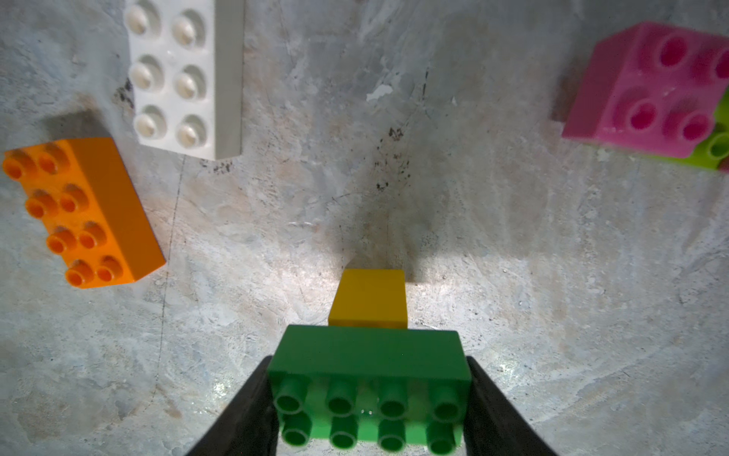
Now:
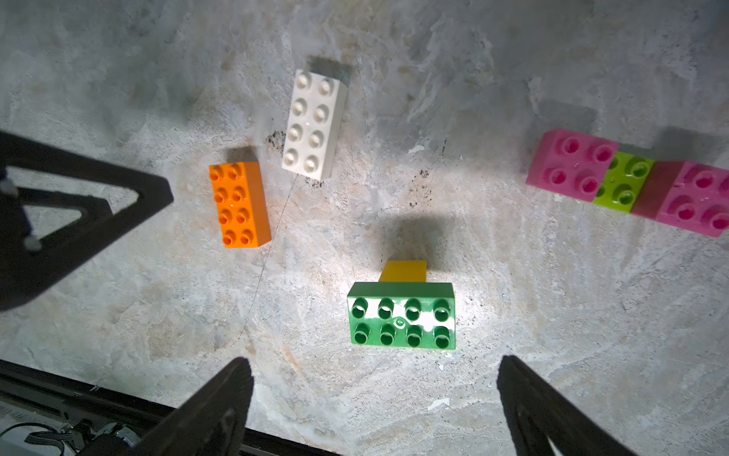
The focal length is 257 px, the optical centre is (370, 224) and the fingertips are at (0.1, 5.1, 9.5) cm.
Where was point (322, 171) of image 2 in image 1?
[217, 144]
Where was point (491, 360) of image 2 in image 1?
[504, 384]
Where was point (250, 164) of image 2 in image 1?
[90, 142]
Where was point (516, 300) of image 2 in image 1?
[538, 307]
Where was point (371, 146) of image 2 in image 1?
[302, 94]
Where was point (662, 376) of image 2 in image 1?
[717, 376]
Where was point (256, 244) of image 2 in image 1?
[130, 277]
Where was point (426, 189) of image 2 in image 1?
[401, 159]
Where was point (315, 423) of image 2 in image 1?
out of view
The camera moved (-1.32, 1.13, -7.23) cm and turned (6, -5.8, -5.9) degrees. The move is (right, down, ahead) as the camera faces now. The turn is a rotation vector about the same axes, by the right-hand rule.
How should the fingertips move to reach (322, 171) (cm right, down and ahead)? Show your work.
In image 1: (217, 144)
Lens distortion: small
Corrected for the turn = (217, 144) rotated by (-6, 5.8, 5.9) degrees = (261, 163)
Shift in x = 261 − 322 = -61 px
Pixels from centre = 261 − 370 = -109 px
Depth = (focal length × move right − pixels from centre × move ahead) / shift = (257 × (-1.32) − (-109) × (-7.23)) / (-61) = (-339.24 − 788.07) / (-61) = -1127.31 / (-61) = 18.5 cm
Right of the camera ≈ -3.5 cm
Down from the camera ≈ -3.6 cm
Offset = (right, down, depth) − fingertips = (-3.5, -3.6, 18.5) − (0.1, 5.1, 9.5) = (-3.6, -8.7, 9.0) cm
If I closed now, would that point be between the fingertips? no
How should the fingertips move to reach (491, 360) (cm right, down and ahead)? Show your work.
In image 1: (504, 384)
Lens distortion: small
Corrected for the turn = (504, 384) rotated by (-6, 5.8, 5.9) degrees = (530, 453)
Shift in y = 453 − 360 = 93 px
Pixels from centre = 453 − 224 = 229 px
Depth = (focal length × move down − pixels from centre × move ahead) / shift = (257 × 1.13 − 229 × (-7.23)) / 93 = (290.41 − (-1655.67)) / 93 = 1946.08 / 93 = 20.9 cm
Right of the camera ≈ 9.9 cm
Down from the camera ≈ 10.3 cm
Offset = (right, down, depth) − fingertips = (9.9, 10.3, 20.9) − (0.1, 5.1, 9.5) = (9.8, 5.2, 11.4) cm
If I closed now, would that point be between the fingertips? no
